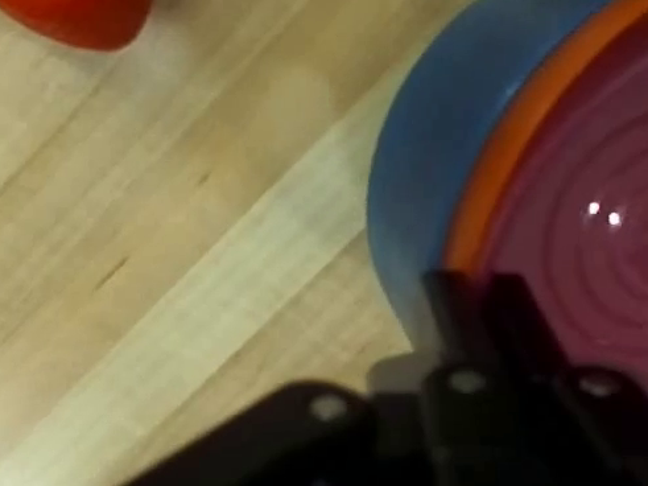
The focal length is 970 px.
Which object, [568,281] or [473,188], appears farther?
[568,281]

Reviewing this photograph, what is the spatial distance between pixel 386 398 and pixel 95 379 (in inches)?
6.45

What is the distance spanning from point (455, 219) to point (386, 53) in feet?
0.29

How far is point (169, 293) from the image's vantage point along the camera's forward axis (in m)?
0.27

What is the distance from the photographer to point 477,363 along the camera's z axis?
13.2 cm

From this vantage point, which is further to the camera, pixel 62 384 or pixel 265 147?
pixel 62 384

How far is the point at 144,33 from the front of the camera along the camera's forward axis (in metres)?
0.24

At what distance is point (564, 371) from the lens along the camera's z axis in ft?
0.44

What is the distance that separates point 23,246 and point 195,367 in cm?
5.9

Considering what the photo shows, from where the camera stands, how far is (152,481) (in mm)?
103

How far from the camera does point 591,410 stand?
0.399ft

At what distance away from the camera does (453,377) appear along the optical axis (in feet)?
0.42

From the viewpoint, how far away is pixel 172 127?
25.0 cm

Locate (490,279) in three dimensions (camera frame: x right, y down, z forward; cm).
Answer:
(2.8, 0.6, 16.6)

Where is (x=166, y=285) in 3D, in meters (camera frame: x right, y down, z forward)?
(-0.043, 0.012, 0.267)

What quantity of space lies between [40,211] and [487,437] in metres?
0.18

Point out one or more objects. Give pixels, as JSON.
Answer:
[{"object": "orange bowl", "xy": [549, 102]}]

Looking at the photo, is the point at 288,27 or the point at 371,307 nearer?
the point at 288,27
